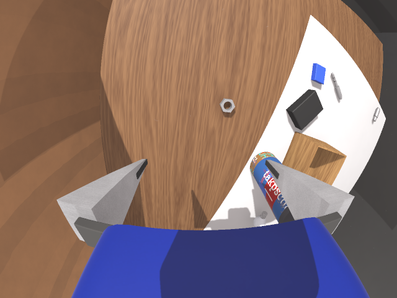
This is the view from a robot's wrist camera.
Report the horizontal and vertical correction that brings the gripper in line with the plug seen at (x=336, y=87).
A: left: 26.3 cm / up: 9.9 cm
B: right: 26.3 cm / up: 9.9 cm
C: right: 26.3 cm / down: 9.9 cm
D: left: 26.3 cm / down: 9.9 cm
B

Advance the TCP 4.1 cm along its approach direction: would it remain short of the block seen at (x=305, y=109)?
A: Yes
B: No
A

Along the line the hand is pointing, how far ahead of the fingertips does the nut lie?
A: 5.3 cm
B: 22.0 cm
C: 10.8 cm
C

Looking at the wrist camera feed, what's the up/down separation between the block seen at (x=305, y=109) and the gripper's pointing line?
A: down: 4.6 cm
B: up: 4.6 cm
B

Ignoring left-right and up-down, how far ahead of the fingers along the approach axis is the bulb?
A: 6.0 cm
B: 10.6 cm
B

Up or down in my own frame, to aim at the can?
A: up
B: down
B

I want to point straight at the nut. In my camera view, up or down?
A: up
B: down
A

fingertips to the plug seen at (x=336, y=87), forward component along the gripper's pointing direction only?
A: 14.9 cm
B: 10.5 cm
B

